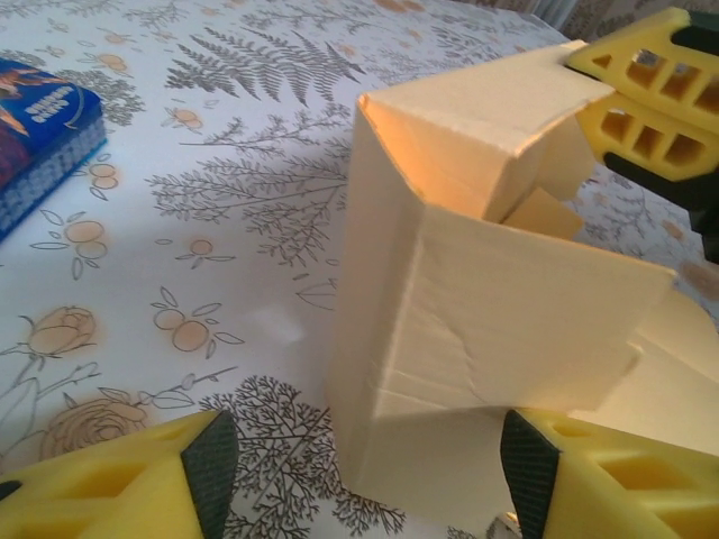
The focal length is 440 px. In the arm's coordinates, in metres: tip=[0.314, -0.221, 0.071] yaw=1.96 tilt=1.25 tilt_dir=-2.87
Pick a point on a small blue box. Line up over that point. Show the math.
Small blue box: at (51, 117)
Spot straight below the gripper: (311, 507)
Gap right in the picture ~ -0.117 m
Gap up in the picture ~ 0.112 m
Picture right, in the arm's axes = (cos(yaw), sin(yaw)) = (cos(1.96), sin(1.96)) = (-0.379, 0.925)
Picture up, in the arm's axes = (-sin(yaw), cos(yaw)) = (-0.925, -0.379)
Move = gap right * picture right + gap up * picture up = -0.117 * (-0.379, 0.925) + 0.112 * (-0.925, -0.379) = (-0.059, -0.151) m
New position = tip + move = (0.314, -0.221) + (-0.059, -0.151) = (0.255, -0.372) m
Distance to move = sqrt((-0.059)**2 + (-0.151)**2) = 0.162 m
Already lined up (within 0.02 m)? 0.162 >= 0.02, so no
